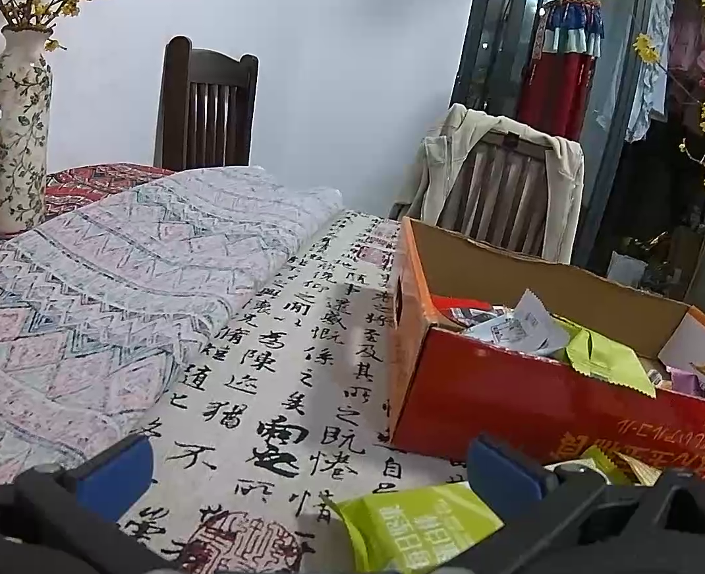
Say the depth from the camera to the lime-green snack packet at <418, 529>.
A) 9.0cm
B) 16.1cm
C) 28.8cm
B
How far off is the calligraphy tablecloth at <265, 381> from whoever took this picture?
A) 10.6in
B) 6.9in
A
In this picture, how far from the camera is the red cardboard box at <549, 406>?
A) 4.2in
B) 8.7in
B
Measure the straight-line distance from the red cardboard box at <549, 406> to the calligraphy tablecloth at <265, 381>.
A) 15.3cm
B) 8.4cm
A
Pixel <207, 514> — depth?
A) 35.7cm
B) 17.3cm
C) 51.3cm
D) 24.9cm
B
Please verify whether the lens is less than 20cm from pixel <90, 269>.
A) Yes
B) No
B
